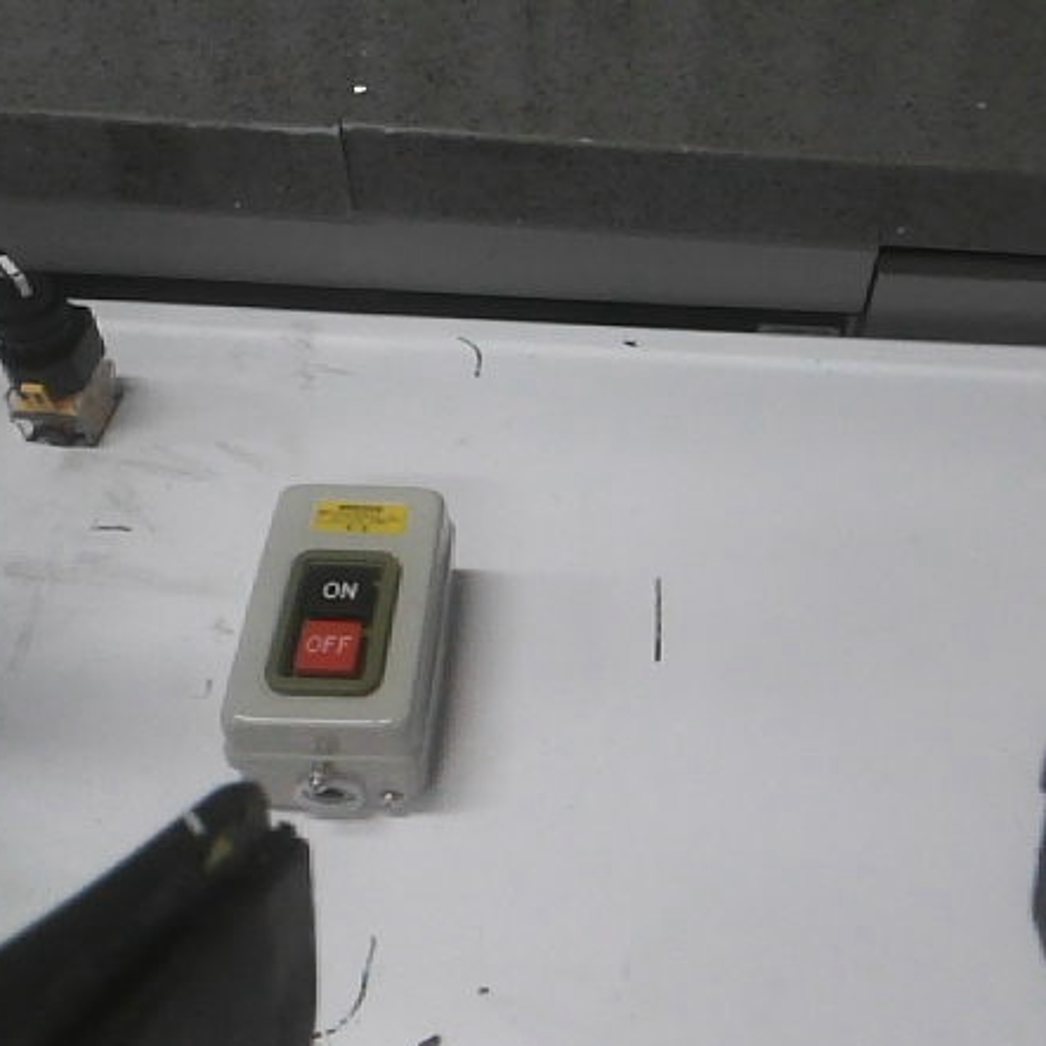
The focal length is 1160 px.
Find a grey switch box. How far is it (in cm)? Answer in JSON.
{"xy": [331, 697], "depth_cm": 33.8}
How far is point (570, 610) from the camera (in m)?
0.43
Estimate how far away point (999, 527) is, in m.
0.47
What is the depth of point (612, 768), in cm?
38.5
